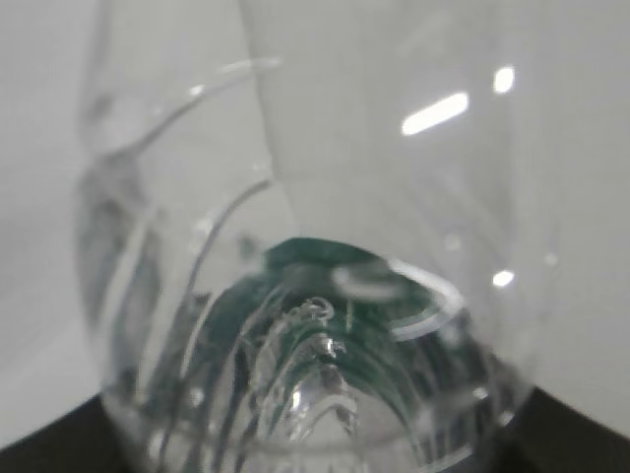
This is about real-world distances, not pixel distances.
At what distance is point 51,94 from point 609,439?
34.9cm

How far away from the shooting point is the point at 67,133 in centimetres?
32.8

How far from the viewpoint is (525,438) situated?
66 mm

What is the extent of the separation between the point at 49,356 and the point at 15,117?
0.149 m

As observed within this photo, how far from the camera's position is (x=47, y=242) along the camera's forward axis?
311mm

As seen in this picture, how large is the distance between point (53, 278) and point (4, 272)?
3.3 centimetres

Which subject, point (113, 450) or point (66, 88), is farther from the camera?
point (66, 88)

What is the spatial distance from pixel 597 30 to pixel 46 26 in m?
0.382

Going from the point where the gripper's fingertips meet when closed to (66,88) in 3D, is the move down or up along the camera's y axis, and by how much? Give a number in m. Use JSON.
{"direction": "up", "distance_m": 0.114}

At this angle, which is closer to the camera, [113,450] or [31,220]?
[113,450]

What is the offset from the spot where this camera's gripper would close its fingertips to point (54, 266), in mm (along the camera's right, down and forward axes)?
(-168, 5, 193)

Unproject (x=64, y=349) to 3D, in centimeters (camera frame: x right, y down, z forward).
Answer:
(-16.5, 8.5, 31.8)

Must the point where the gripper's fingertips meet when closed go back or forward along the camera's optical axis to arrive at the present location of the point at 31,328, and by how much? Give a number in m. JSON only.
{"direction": "forward", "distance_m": 0.176}

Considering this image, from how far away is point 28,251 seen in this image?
0.299m

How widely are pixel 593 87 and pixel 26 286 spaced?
0.403m

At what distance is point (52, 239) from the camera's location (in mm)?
314

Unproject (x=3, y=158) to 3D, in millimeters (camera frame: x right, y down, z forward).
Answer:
(-185, -36, 287)

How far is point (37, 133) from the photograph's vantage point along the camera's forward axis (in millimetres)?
308

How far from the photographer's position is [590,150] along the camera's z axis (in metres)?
0.348

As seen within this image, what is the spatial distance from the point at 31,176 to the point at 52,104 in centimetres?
5.2

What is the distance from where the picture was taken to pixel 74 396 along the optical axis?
0.323m

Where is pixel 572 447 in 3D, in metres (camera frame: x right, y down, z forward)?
(0.033, 0.030, 0.063)

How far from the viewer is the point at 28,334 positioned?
0.296 m

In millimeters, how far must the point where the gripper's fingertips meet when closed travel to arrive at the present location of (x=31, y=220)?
253
